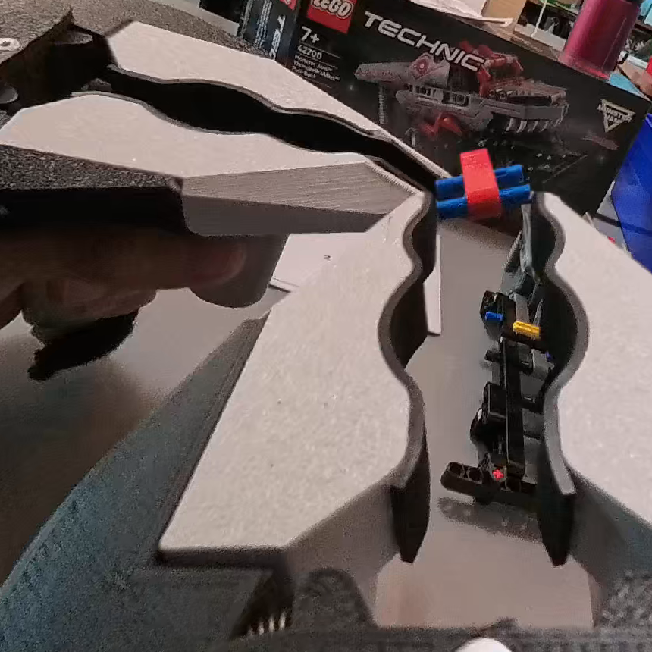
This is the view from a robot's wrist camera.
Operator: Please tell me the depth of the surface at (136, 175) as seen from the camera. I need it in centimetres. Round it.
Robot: I'd estimate 15 cm.
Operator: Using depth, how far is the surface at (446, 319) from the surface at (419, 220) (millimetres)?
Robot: Roughly 242 mm in a straight line.
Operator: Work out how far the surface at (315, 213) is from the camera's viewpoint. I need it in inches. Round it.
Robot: The surface at (315, 213) sits about 6 in away.
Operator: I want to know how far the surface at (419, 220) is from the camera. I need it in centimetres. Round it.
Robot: Estimated at 12 cm.
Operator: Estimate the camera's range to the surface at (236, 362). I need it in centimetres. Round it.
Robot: I'd estimate 9 cm.
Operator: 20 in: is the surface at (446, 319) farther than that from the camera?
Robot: No.
